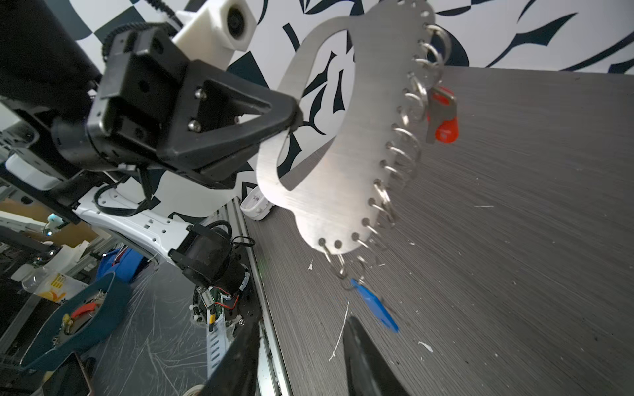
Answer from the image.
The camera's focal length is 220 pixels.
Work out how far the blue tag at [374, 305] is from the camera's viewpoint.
304 millimetres

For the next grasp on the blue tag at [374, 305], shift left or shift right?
Right

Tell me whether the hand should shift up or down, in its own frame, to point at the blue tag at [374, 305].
Down

